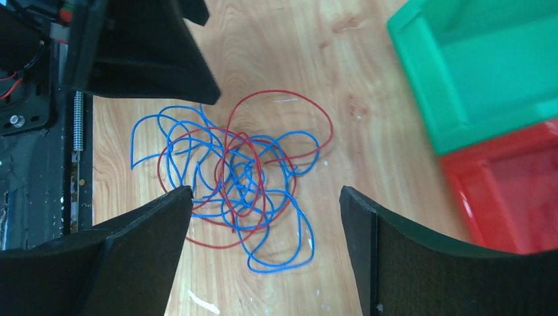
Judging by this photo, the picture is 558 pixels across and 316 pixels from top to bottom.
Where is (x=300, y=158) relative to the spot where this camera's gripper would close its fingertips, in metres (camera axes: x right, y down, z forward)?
(0.027, -0.018, 0.106)

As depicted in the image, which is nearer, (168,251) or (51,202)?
(168,251)

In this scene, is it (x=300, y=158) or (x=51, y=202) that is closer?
(x=300, y=158)

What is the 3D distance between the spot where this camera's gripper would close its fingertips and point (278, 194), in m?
0.104

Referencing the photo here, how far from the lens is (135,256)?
9.0 centimetres

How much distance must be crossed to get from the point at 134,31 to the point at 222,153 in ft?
0.482

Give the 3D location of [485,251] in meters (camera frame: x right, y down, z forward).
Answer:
(0.051, 0.023, 0.068)

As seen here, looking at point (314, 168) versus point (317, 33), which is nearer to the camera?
point (314, 168)

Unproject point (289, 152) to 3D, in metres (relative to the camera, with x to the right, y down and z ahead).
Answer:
(0.012, -0.004, 0.258)

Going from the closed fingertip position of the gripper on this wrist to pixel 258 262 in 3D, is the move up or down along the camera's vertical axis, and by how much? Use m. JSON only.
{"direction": "down", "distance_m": 0.069}

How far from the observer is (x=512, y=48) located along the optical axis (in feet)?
0.782

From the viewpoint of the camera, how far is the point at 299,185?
25.0 cm

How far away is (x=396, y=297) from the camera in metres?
0.080

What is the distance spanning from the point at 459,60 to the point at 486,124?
0.316 ft

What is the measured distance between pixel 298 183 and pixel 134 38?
0.165m

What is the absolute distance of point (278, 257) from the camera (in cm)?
24.0

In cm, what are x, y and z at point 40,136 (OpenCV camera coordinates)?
(-26.3, -2.2, 31.2)

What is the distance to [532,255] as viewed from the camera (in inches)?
1.58

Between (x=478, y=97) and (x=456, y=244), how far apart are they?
0.214 metres

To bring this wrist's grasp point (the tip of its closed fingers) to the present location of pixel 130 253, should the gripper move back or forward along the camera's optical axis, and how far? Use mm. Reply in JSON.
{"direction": "back", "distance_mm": 62}

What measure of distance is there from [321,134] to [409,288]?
192mm

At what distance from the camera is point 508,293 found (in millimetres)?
46

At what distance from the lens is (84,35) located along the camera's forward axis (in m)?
0.118

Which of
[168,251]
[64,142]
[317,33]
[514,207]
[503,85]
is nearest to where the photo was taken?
[168,251]

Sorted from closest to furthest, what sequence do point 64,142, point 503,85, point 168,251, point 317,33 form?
point 168,251, point 503,85, point 317,33, point 64,142

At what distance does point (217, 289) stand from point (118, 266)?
184mm

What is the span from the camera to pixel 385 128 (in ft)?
0.810
